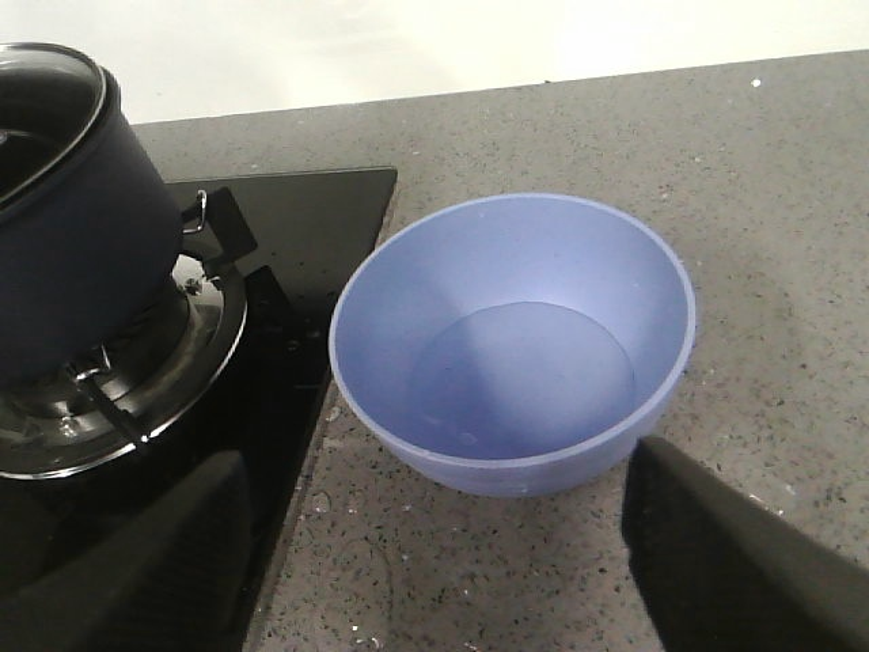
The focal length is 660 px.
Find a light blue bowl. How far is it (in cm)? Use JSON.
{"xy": [511, 340], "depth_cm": 33.3}
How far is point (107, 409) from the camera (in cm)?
31.2
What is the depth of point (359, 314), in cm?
29.5
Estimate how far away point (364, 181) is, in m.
0.470
